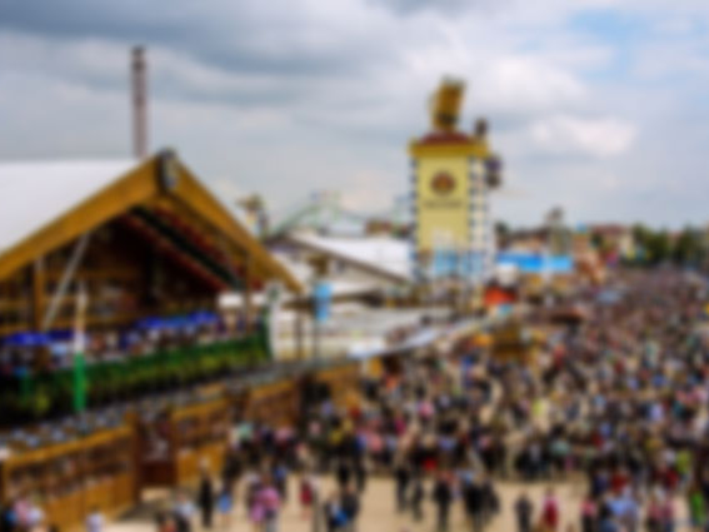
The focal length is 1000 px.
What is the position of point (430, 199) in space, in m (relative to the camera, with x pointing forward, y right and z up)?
(75.80, 5.78, 5.02)

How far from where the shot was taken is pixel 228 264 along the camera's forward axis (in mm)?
31016

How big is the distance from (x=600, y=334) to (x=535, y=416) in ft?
67.0

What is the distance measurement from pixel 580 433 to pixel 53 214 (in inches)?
502

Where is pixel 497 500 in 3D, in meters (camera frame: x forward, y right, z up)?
(18.96, 2.70, -4.43)

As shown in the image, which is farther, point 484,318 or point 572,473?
point 484,318

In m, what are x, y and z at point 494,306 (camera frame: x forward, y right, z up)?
(65.39, 9.14, -2.61)

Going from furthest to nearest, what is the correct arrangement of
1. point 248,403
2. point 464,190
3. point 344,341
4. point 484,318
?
point 464,190
point 484,318
point 344,341
point 248,403

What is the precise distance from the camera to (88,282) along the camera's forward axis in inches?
1028

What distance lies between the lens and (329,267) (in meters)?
63.3

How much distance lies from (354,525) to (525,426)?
9.21 metres

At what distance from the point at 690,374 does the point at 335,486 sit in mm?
18790

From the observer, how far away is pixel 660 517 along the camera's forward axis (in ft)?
55.1

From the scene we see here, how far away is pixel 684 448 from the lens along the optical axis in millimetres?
22420

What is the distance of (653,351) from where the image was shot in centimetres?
4213

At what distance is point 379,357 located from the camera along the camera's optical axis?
37634 millimetres

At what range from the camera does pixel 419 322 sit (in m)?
49.9

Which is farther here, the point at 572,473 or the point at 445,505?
the point at 572,473

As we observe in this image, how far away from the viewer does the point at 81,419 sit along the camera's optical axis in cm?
1908

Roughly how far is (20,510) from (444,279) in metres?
58.0

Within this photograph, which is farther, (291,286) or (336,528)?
(291,286)

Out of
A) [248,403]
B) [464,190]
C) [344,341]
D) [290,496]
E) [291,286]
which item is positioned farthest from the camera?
[464,190]

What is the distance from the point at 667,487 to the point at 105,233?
15.6 m
